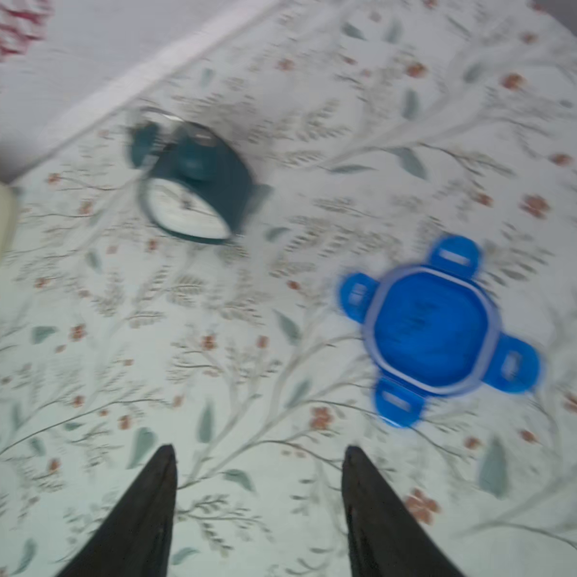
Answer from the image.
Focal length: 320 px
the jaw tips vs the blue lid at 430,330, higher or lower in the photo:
Lower.
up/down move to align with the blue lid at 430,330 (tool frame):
Down by 44 mm.
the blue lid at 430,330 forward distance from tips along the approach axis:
131 mm.
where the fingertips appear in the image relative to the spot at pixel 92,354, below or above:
Below.
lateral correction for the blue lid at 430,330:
Right.
